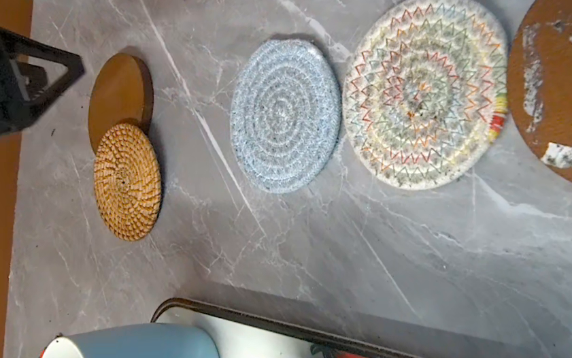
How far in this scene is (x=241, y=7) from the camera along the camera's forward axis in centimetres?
37.8

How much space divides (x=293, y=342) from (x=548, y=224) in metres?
0.175

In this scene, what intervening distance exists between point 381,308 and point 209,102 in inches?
8.64

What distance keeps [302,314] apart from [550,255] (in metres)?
0.163

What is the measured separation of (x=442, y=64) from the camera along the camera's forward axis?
0.250 meters

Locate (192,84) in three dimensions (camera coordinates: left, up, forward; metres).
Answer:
(0.082, 0.080, 0.416)

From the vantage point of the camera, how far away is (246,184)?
361mm

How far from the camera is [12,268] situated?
2.186ft

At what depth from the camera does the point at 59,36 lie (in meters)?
0.618

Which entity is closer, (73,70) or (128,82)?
(73,70)

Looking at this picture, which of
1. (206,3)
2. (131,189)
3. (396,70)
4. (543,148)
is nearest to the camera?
(543,148)

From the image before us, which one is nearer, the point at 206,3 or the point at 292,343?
the point at 292,343

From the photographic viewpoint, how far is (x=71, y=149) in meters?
0.571

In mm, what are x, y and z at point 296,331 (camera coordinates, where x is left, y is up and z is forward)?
(-8, -91, 297)

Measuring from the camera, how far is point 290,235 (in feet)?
1.074

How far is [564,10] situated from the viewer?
0.204 m

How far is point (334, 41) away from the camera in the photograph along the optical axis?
31.2 cm

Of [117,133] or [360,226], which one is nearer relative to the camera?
[360,226]

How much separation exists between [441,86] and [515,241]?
88 mm

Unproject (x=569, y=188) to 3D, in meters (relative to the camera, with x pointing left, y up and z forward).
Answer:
(-0.136, -0.004, 0.210)

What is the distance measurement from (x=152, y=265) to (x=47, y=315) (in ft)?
0.764

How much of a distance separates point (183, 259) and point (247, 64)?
0.552 feet

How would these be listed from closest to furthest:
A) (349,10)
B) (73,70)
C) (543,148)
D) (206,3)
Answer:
1. (543,148)
2. (349,10)
3. (73,70)
4. (206,3)
